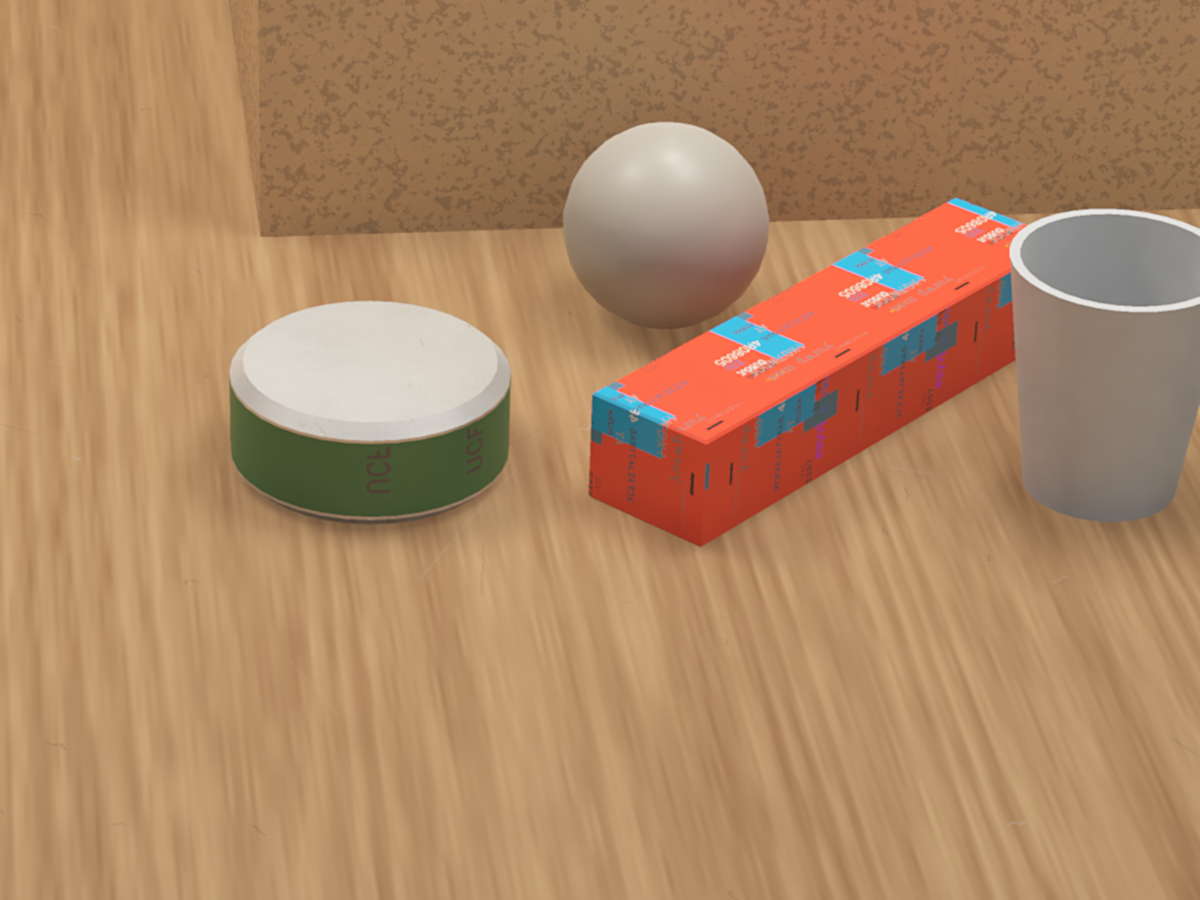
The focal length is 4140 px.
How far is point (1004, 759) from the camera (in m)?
1.137
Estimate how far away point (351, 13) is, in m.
1.363
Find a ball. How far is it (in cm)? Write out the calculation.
Pixel: (666, 225)
Opposite edges: (593, 153), (738, 298)
Size in pixels = sqrt((738 - 593)^2 + (298 - 153)^2) = 205 px
Physical size ≈ 6.6 cm
Depth = focal length * physical size / size in pixels = 4140 * 6.6 / 205 = 133.3 cm
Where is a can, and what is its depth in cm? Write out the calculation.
Pixel: (369, 412)
Opposite edges: (230, 413), (509, 413)
Size in pixels = 509 - 230 = 279 px
Physical size ≈ 8.4 cm
Depth = focal length * physical size / size in pixels = 4140 * 8.4 / 279 = 124.6 cm
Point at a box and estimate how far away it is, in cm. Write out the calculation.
Pixel: (807, 376)
Opposite edges: (773, 296), (858, 453)
Size in pixels = sqrt((858 - 773)^2 + (453 - 296)^2) = 179 px
Physical size ≈ 5.7 cm
Depth = focal length * physical size / size in pixels = 4140 * 5.7 / 179 = 131.8 cm
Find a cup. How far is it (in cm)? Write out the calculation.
Pixel: (1105, 359)
Opposite edges: (1105, 209), (1105, 521)
Size in pixels = 521 - 209 = 312 px
Physical size ≈ 9.5 cm
Depth = focal length * physical size / size in pixels = 4140 * 9.5 / 312 = 126.1 cm
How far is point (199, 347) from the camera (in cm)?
132.9
